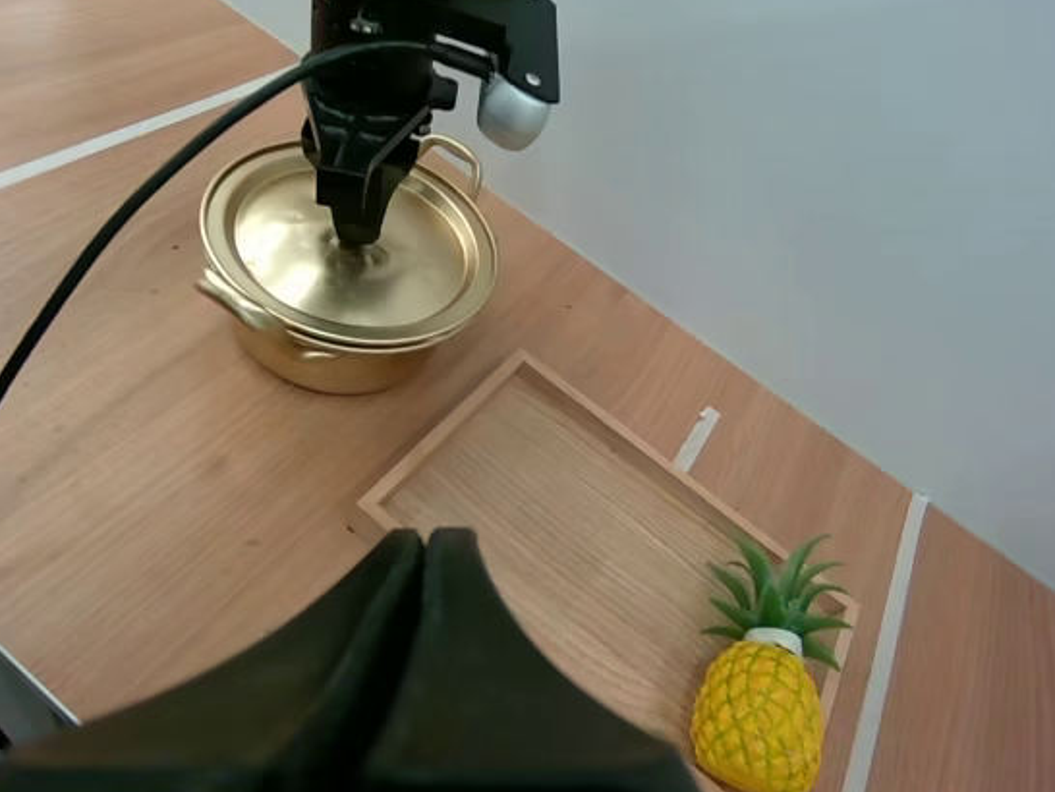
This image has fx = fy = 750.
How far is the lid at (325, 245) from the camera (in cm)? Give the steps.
Physical size ≈ 16.5 cm
Opposite edges: (200, 220), (492, 278)
Apparent size = √((492 - 200)² + (278 - 220)²) = 298 px
Depth = focal length · physical size / apparent size = 750 · 16.5 / 298 = 41.5 cm
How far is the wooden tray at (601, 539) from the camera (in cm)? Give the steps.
Physical size ≈ 18.9 cm
Opposite edges: (429, 435), (704, 625)
Apparent size = √((704 - 429)² + (625 - 435)²) = 334 px
Depth = focal length · physical size / apparent size = 750 · 18.9 / 334 = 42.4 cm
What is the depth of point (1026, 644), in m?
0.500
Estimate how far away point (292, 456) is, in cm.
41.3
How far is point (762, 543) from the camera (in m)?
0.449
